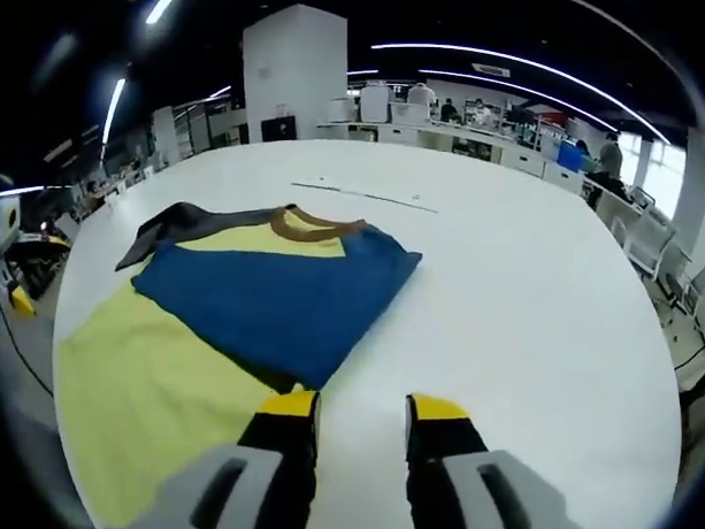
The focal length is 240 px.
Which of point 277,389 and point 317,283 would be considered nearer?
point 277,389

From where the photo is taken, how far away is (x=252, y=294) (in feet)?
0.660

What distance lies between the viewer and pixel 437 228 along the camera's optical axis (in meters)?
0.306

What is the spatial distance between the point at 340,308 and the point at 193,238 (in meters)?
0.266

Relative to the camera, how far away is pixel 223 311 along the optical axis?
0.186 meters

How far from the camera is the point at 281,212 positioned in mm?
340

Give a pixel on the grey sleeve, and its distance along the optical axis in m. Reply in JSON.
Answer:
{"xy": [179, 224], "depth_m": 0.330}

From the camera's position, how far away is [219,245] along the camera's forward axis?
0.281 metres

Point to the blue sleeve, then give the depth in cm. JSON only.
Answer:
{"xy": [283, 297], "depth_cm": 19.8}

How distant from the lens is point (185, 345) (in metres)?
0.159

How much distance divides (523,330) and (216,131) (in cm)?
655.8

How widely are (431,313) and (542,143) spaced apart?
297.3 centimetres

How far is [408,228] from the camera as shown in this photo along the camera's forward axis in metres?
0.306

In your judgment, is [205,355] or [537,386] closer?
[537,386]

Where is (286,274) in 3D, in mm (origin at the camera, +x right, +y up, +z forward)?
(-62, -9, 224)

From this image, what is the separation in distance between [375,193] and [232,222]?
0.787ft

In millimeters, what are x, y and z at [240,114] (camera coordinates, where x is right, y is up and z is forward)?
(-1631, 2227, 2784)

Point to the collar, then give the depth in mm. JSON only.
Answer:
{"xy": [314, 224], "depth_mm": 310}

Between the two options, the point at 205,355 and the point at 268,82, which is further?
the point at 268,82

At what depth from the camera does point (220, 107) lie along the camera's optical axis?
439.1cm
